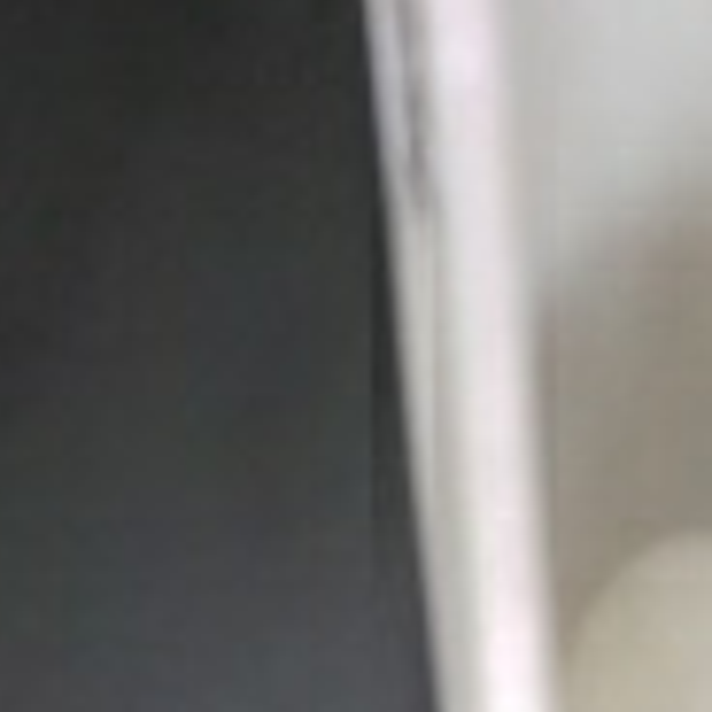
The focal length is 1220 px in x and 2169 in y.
Check: point column 359, row 584 nearer than 0.3 m to camera? Reply YES or NO.
YES.

depth of point column 27, row 398
Its depth is about 0.146 m.

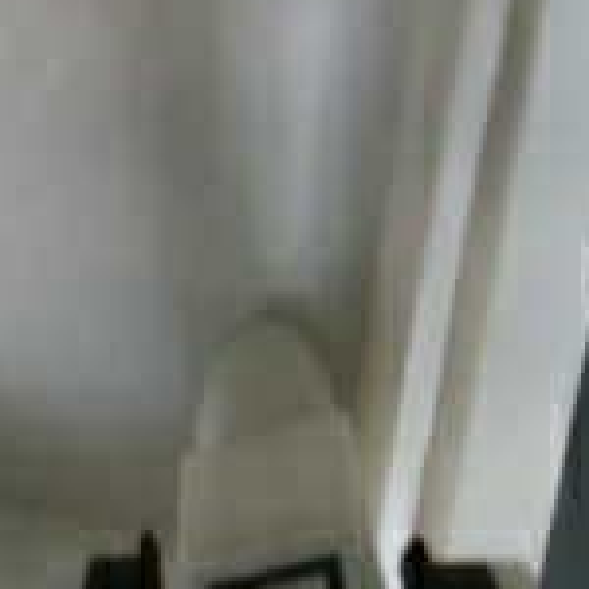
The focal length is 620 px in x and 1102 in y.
Check: point column 25, row 135 nearer than 0.095 m to camera? Reply YES or NO.
NO.

depth of point column 139, row 316
Its depth is about 0.138 m.

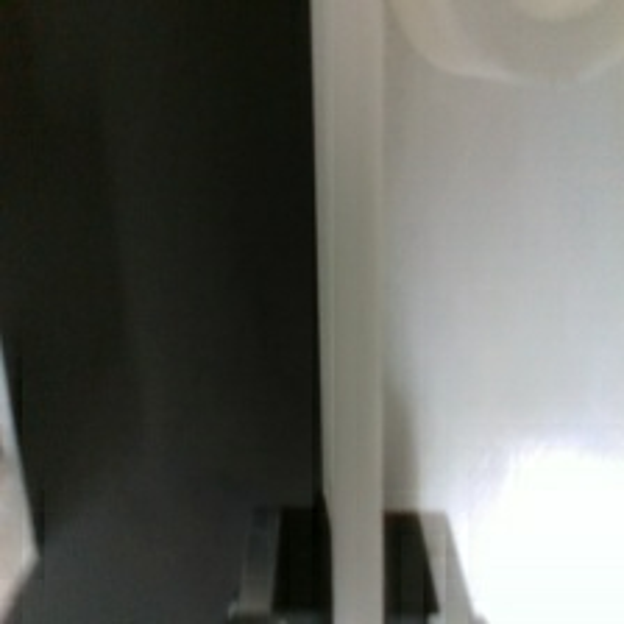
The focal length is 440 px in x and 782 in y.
Check: point column 162, row 589 nearer than 0.1 m to camera? Reply YES or NO.
NO.

depth of point column 213, row 394
Its depth is about 0.147 m.

